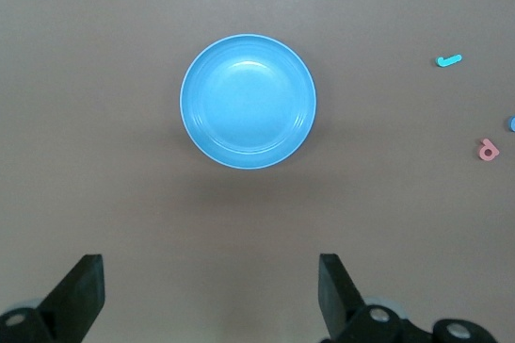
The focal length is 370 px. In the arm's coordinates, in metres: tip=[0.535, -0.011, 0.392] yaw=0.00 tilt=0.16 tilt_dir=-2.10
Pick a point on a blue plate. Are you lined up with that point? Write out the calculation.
Blue plate: pixel (248, 93)
Spot straight below the gripper: (250, 105)
Offset right in the picture ≈ -0.003 m
Offset up in the picture ≈ 0.017 m
Picture right, in the arm's axes = (cos(yaw), sin(yaw)) = (cos(0.00), sin(0.00)) = (1.000, 0.000)
Picture up, in the arm's axes = (-sin(yaw), cos(yaw)) = (0.000, 1.000)
Move = offset right · picture right + offset up · picture up = -0.003 · (1.000, 0.000) + 0.017 · (0.000, 1.000) = (-0.003, 0.017) m
Goal = tip + move = (0.535, -0.011) + (-0.003, 0.017) = (0.532, 0.006) m
Distance to move = √((-0.003)² + 0.017²) = 0.017 m
Lined up (within 0.02 m)? 0.017 < 0.02, so yes
